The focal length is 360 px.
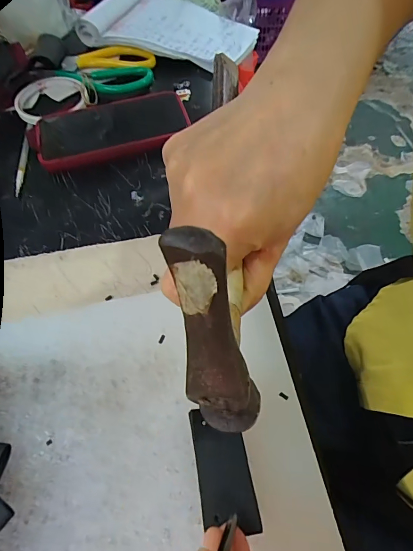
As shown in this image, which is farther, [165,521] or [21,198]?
[21,198]

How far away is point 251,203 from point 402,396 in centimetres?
22.2

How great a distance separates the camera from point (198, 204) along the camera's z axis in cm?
14.8

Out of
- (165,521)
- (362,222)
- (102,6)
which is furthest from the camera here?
(362,222)

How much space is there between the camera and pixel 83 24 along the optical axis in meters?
0.505

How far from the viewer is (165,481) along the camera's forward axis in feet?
0.628

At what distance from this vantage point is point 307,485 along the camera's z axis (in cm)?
18.8

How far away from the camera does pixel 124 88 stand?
0.454 metres

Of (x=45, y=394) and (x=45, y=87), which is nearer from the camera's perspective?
(x=45, y=394)

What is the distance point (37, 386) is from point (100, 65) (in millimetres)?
437

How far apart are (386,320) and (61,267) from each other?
29.1cm

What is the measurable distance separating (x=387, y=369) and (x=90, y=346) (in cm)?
23.4

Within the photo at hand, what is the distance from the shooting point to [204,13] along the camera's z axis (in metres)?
0.535

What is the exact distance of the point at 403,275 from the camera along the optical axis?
1.170 feet

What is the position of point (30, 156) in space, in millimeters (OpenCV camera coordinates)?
(-197, -133, 402)

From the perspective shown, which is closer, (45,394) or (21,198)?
(45,394)

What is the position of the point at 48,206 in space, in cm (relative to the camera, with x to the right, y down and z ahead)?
(-16.1, -7.0, 36.5)

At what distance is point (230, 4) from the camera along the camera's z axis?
0.540 metres

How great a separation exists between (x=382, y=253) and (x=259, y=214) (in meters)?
1.186

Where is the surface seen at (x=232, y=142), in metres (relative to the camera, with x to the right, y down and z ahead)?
(0.011, -0.058, 0.158)

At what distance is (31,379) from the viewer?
0.740 feet

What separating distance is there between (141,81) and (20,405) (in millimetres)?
408

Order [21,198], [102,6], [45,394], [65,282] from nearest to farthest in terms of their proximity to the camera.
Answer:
[45,394], [65,282], [21,198], [102,6]
